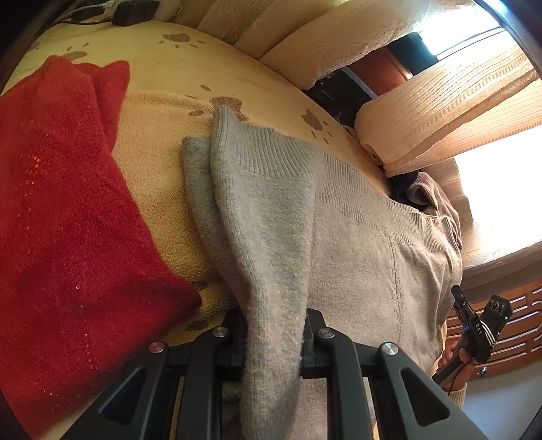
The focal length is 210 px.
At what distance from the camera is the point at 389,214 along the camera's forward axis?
0.826ft

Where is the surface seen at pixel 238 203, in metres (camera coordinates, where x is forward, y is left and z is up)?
(0.105, 0.018, 0.018)

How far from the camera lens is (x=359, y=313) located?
6.15 inches

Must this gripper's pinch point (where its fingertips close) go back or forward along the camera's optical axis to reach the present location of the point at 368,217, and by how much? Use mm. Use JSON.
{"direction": "forward", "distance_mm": 86}

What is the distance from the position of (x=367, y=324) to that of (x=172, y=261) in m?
0.160

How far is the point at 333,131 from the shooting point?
27.3 centimetres

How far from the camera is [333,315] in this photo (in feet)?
0.457

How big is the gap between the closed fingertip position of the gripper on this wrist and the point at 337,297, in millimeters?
52

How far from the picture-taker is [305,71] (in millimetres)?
225

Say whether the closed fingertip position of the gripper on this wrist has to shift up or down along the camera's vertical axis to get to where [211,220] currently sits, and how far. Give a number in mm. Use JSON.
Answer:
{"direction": "up", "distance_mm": 45}

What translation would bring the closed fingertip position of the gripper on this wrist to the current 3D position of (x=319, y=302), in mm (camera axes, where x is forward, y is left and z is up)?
(7, -32, -9)

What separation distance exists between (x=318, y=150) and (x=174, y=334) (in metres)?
0.206

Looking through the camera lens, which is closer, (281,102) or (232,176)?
(232,176)

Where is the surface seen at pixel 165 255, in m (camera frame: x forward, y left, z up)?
(0.099, 0.057, -0.008)

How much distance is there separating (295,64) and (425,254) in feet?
1.107

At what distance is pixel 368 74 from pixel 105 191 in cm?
35.3

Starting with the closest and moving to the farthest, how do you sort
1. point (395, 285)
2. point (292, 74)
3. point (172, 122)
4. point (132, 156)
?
point (132, 156) → point (172, 122) → point (395, 285) → point (292, 74)

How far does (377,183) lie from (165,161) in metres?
0.315

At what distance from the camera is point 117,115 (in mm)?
74

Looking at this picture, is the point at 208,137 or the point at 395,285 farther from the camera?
the point at 395,285

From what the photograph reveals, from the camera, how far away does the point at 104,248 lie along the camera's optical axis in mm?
62

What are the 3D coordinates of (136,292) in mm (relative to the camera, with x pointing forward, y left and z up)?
(69, 55, -22)

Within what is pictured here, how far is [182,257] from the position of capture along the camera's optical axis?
4.12 inches

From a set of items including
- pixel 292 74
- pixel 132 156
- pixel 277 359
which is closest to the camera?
pixel 277 359

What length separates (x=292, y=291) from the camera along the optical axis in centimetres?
9.0

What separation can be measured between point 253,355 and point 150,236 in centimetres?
6.3

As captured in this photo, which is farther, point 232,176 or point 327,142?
point 327,142
